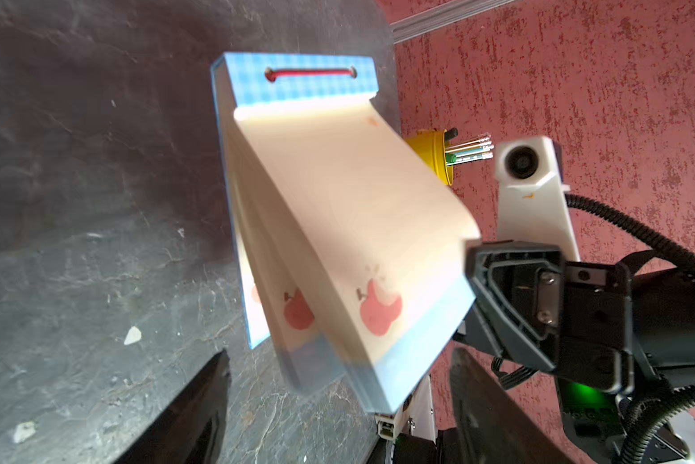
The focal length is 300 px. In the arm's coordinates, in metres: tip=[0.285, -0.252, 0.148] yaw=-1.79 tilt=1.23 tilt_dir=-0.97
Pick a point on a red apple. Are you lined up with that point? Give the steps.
Red apple: at (378, 310)
Where the gripper would land if lowered vertically: (106, 336)
Error right in the picture ~ 0.014 m
Error up in the picture ~ 0.014 m
Picture right, in the arm's axes = (cos(yaw), sin(yaw)) = (cos(-1.79), sin(-1.79)) = (-0.217, -0.976)
Picture up, in the arm's axes = (-sin(yaw), cos(yaw)) = (0.976, -0.217)
Move = error right * picture right + error up * picture up = 0.014 * (-0.217, -0.976) + 0.014 * (0.976, -0.217) = (0.011, -0.017) m
New position = tip + move = (0.285, -0.252) + (0.011, -0.017) = (0.296, -0.269) m
Length of the move = sqrt(0.011**2 + (-0.017)**2) = 0.02025 m
Lined up (within 0.02 m)? 0.02025 >= 0.02, so no
